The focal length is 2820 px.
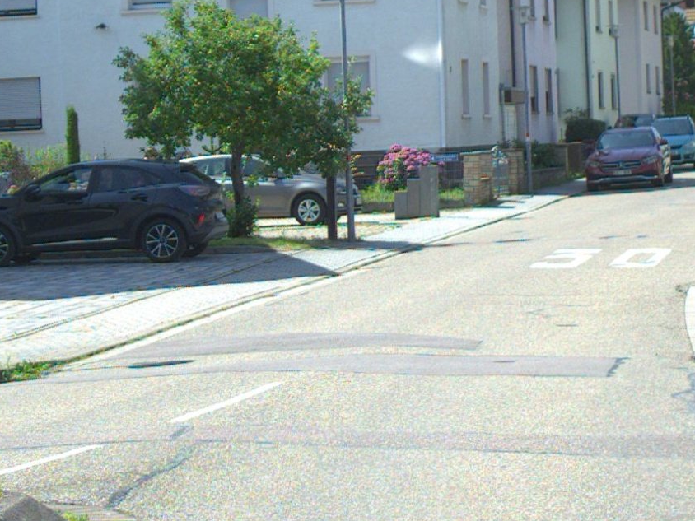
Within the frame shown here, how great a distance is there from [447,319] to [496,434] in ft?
35.7

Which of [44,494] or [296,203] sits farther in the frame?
[296,203]

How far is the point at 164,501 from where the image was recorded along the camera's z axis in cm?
1397

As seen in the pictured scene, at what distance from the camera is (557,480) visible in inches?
588

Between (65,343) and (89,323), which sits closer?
(65,343)

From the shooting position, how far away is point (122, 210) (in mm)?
41230

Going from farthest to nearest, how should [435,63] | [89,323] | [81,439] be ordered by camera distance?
[435,63], [89,323], [81,439]

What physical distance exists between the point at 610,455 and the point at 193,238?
2513 centimetres

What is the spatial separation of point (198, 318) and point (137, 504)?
16.8 metres

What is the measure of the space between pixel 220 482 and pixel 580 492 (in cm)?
187

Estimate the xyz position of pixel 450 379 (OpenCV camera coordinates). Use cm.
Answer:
(77, 89, 2118)

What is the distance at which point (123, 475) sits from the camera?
15.1 metres

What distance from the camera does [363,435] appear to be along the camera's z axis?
17077 mm

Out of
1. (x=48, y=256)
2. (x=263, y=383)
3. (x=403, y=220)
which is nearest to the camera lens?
(x=263, y=383)

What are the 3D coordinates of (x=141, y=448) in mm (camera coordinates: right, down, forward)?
(-1223, 1106, 16727)

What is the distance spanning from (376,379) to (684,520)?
796 centimetres

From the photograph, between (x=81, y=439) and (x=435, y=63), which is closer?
(x=81, y=439)

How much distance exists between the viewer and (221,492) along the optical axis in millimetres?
14391

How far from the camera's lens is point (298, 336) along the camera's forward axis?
27.3 meters

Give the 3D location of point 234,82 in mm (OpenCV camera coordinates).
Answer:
(-1788, -2794, 44545)

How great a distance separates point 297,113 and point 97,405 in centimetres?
2426

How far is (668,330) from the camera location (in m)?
26.6

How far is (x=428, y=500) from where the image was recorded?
1411 centimetres
